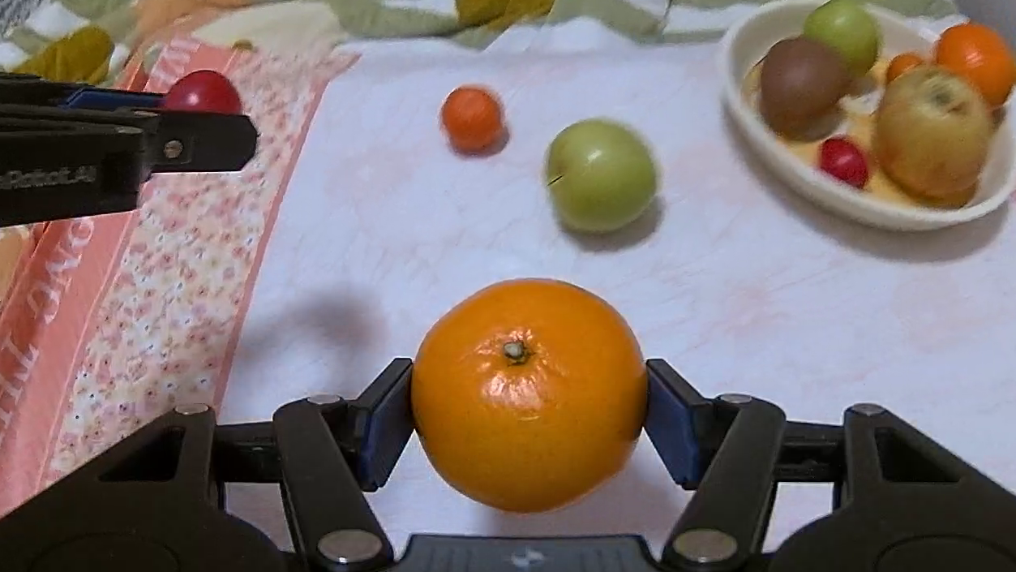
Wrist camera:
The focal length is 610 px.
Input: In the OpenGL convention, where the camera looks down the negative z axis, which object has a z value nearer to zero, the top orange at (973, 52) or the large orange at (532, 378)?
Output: The large orange.
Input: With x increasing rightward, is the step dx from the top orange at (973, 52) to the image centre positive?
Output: No.
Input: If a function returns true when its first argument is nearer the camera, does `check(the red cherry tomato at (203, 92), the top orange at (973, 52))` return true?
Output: Yes.
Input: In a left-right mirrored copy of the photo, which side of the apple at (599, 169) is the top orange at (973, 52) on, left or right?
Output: Left.
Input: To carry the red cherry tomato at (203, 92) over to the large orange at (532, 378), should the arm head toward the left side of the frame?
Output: No.
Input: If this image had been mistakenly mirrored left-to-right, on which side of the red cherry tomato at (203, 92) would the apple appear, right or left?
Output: Left.
